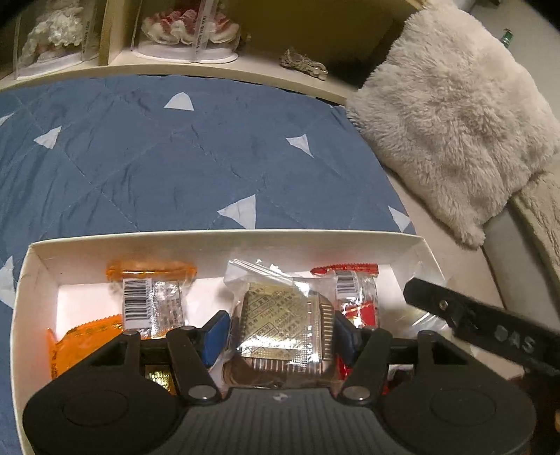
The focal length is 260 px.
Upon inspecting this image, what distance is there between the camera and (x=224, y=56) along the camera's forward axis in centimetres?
35.3

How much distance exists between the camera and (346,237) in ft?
0.655

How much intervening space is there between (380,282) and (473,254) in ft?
1.072

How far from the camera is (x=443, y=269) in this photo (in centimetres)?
33.6

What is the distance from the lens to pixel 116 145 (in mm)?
203

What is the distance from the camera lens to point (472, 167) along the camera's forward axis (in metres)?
0.312

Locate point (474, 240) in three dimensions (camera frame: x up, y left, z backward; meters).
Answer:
(0.028, -0.364, -0.388)

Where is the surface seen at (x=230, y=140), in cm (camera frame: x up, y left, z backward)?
(12.4, 5.3, -26.1)

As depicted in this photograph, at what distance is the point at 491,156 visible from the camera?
0.293 metres

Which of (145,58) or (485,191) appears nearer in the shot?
(145,58)

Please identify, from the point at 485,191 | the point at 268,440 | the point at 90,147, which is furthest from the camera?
the point at 485,191

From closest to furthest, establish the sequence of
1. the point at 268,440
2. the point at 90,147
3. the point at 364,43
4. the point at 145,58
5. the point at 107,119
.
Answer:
the point at 268,440 → the point at 90,147 → the point at 107,119 → the point at 145,58 → the point at 364,43

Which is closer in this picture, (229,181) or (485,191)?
(229,181)

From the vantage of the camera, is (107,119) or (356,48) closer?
(107,119)

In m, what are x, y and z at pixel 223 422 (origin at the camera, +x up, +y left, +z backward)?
(-0.038, 0.013, -0.049)

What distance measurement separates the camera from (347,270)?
8.26 inches

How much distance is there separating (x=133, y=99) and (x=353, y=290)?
0.321 metres

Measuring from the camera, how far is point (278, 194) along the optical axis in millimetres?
248

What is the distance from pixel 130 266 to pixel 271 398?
0.427 ft

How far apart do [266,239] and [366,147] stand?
285 millimetres

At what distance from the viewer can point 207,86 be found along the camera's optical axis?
0.971 feet

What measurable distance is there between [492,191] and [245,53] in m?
0.534

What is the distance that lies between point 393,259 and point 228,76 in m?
0.370
